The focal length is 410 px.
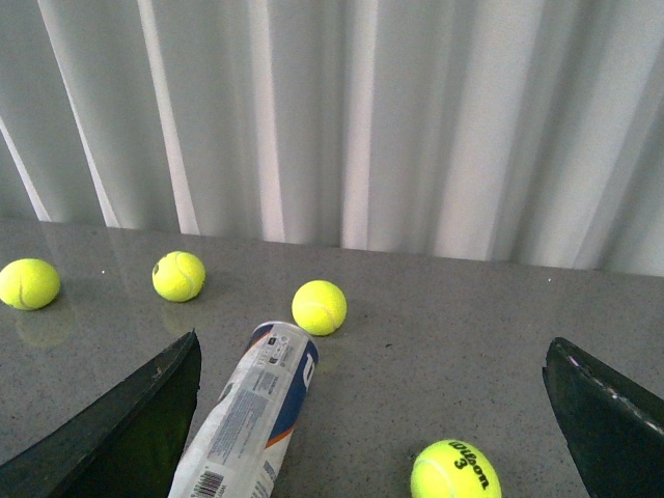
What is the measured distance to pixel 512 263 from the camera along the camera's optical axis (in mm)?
696

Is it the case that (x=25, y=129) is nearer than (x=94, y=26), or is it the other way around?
(x=94, y=26)

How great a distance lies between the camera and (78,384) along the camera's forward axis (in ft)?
1.480

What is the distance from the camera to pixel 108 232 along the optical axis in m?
0.749

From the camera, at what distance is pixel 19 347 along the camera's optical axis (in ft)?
1.634

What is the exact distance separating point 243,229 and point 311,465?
1.569 ft

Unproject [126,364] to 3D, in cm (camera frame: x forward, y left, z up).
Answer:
(47.6, 23.9, -12.8)

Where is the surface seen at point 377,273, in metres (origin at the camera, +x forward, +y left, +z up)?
(0.653, -0.070, -0.030)

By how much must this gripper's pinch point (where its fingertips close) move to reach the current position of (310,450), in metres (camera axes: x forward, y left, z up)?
(0.287, 0.028, -0.163)

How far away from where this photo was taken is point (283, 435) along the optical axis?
344 millimetres

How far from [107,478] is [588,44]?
26.40 inches

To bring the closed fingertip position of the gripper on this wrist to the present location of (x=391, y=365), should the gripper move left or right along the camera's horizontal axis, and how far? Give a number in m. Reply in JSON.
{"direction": "right", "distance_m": 0.061}

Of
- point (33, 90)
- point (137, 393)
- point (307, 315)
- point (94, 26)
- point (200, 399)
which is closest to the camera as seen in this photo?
point (137, 393)

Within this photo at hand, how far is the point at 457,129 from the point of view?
0.602 m

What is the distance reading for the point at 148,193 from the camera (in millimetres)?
750

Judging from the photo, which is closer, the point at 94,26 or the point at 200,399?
the point at 200,399

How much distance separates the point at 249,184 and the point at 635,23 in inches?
22.56

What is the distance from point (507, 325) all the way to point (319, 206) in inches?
13.78

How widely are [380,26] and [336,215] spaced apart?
0.979 ft

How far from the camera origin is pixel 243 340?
51.4cm

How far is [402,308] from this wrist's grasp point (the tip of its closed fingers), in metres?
0.486

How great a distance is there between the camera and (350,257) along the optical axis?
69.4 cm

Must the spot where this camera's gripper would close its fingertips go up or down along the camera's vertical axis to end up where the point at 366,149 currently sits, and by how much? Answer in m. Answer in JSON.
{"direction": "up", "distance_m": 0.179}

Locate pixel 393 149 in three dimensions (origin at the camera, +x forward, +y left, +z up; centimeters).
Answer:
(61.9, -9.2, 15.6)

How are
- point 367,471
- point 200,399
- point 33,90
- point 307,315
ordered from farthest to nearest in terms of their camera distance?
point 33,90 > point 307,315 > point 200,399 > point 367,471

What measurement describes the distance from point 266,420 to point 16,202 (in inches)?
28.86

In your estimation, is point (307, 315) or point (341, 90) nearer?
point (307, 315)
